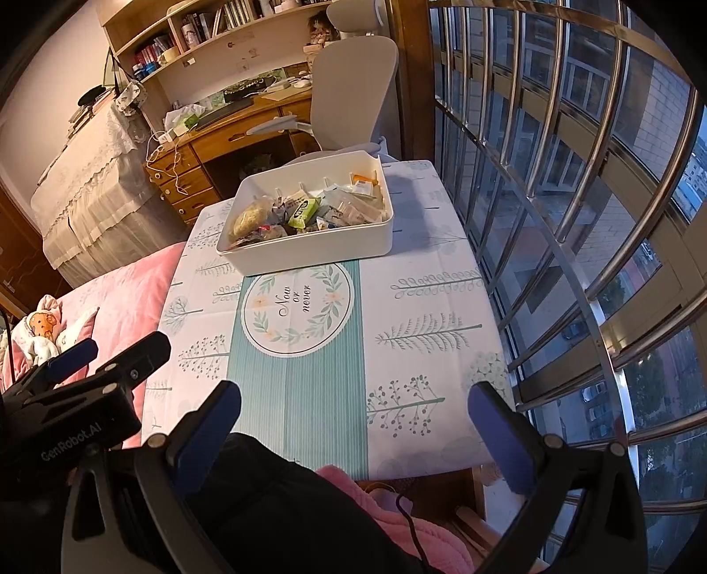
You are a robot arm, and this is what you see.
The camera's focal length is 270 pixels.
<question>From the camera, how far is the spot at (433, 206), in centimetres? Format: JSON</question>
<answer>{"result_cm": 52.3}</answer>
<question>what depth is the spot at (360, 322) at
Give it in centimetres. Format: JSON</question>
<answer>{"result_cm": 42.4}</answer>
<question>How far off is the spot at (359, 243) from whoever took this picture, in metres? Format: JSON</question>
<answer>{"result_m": 0.436}</answer>
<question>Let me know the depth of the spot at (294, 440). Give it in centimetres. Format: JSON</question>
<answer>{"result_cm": 34.6}</answer>
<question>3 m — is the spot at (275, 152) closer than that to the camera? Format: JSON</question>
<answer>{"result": true}</answer>
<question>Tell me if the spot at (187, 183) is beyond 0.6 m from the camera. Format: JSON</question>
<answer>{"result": true}</answer>
